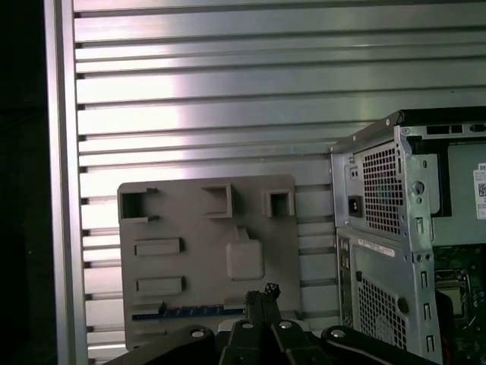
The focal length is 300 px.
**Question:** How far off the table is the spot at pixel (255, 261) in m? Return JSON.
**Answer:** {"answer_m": 0.146}

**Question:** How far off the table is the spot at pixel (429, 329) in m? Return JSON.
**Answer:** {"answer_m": 0.173}

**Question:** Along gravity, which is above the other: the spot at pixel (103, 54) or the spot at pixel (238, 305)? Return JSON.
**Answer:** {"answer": "spot at pixel (238, 305)"}

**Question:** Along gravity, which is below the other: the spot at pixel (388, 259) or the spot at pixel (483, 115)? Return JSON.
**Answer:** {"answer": "spot at pixel (388, 259)"}

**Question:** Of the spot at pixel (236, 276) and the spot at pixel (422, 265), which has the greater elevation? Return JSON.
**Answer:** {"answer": "spot at pixel (422, 265)"}

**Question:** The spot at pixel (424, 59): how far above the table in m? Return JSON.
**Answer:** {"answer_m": 0.000}

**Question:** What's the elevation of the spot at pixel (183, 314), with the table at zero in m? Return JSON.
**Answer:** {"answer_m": 0.026}

